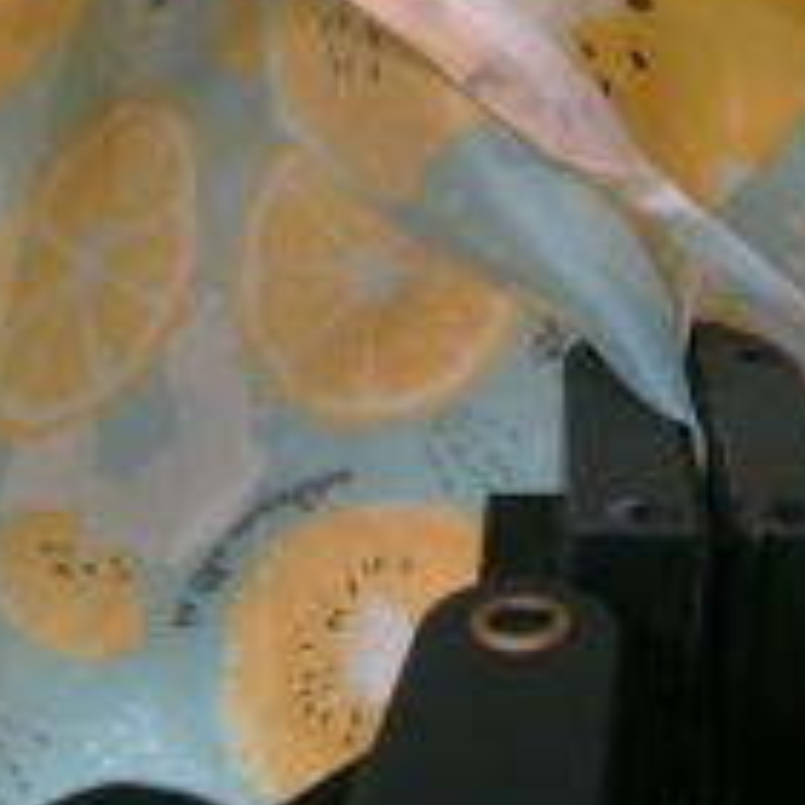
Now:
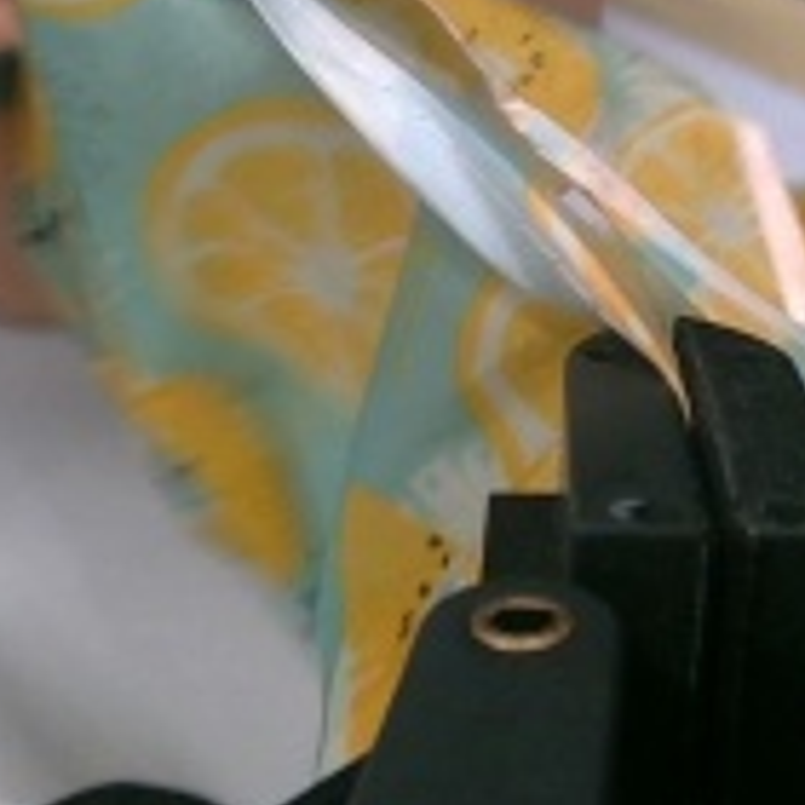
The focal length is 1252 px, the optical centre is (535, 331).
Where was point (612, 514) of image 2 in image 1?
on the gripper
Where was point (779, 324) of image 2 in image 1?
moved
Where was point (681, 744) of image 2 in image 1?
on the gripper
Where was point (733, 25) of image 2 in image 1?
out of view
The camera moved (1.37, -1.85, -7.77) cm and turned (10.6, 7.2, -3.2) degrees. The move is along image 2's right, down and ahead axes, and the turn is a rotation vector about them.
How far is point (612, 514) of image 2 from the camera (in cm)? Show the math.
Match in image 1: it moves with the camera, so can't triangulate
Depth ≈ 8.1 cm
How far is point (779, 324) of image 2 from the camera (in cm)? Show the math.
Match in image 1: it moved, so can't triangulate
Depth ≈ 12.0 cm
